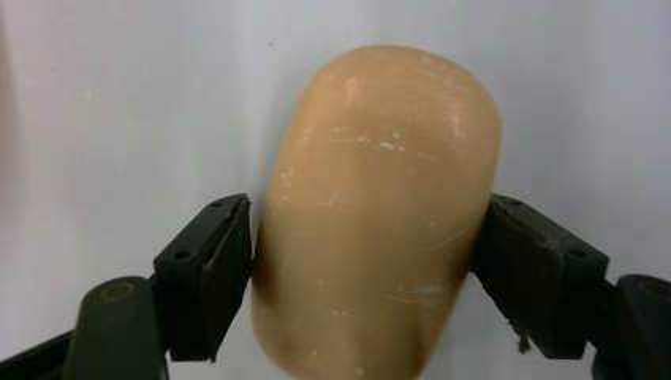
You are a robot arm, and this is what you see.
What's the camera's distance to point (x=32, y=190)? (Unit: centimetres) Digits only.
11.5
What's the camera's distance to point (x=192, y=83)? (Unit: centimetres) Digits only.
11.0
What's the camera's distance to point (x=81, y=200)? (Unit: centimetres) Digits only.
11.5
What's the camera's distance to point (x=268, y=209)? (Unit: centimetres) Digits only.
8.4
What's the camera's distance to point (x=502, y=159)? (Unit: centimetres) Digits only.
11.0
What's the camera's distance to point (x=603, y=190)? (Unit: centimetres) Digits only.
11.0
